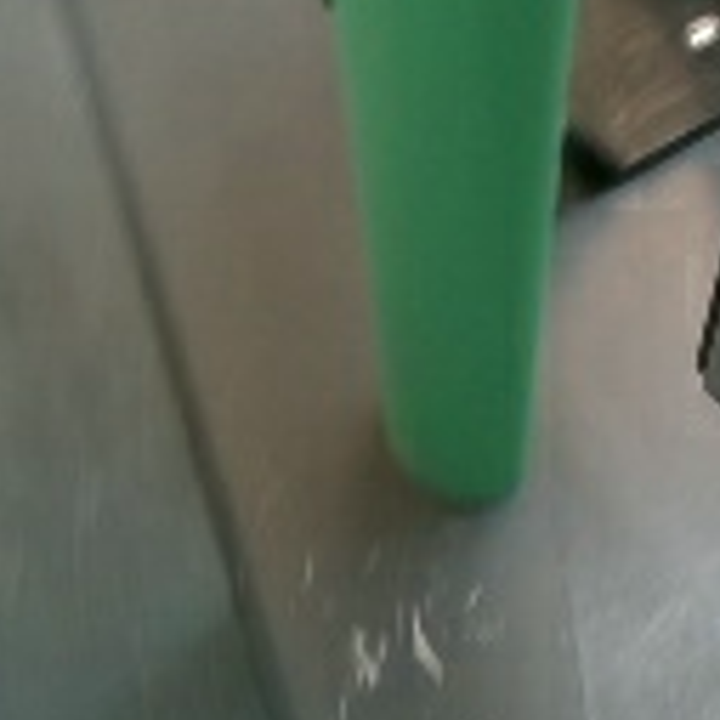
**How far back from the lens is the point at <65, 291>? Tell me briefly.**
Its depth is about 25.2 cm.

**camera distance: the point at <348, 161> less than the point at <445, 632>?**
No.

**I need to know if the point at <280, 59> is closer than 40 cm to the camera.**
Yes.

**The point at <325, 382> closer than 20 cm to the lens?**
No.

